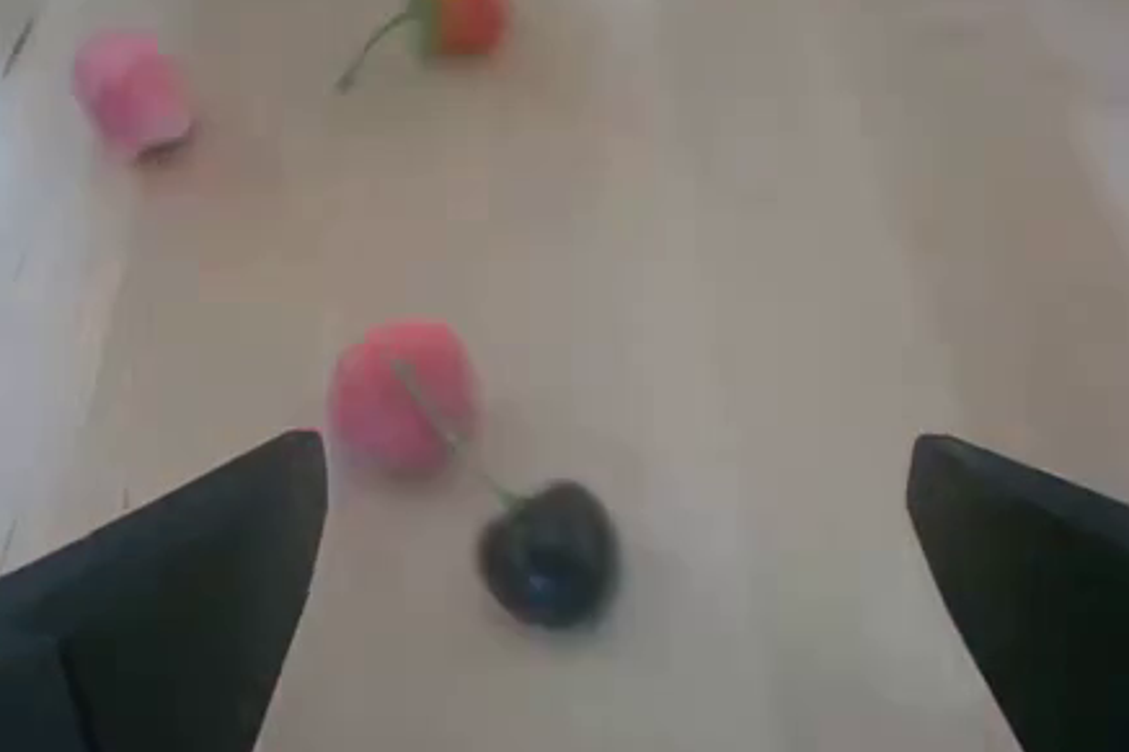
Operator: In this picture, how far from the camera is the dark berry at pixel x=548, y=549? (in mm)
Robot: It's about 146 mm away.
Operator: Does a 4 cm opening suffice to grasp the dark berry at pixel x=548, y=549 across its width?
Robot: Yes
